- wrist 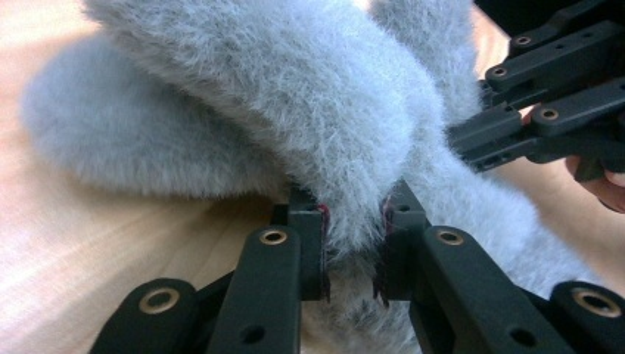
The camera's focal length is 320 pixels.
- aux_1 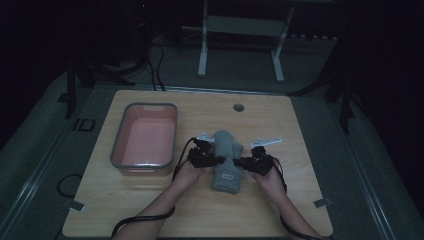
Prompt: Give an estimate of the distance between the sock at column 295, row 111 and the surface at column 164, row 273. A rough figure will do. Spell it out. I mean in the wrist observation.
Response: Eight centimetres

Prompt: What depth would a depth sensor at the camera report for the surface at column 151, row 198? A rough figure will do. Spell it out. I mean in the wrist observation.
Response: Thirteen centimetres

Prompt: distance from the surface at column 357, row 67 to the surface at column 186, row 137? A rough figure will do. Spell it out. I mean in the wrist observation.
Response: Five centimetres

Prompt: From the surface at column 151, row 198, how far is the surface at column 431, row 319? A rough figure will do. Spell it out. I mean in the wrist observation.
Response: Eleven centimetres

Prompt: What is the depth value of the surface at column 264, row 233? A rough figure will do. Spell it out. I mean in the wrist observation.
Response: Seven centimetres

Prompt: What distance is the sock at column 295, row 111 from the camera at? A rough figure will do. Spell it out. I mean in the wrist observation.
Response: Eight centimetres

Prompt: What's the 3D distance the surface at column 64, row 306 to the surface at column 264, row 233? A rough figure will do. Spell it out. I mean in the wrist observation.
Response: Eight centimetres

